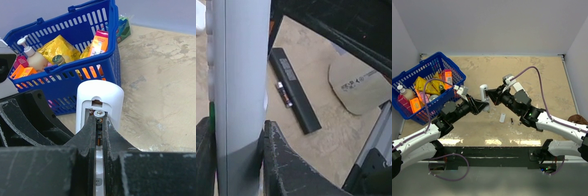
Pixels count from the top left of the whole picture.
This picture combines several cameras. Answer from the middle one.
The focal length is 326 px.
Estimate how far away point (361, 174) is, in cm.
53.1
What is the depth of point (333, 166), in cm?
51.1
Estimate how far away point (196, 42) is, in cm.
45.5
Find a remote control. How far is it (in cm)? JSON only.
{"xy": [236, 22], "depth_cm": 9.3}
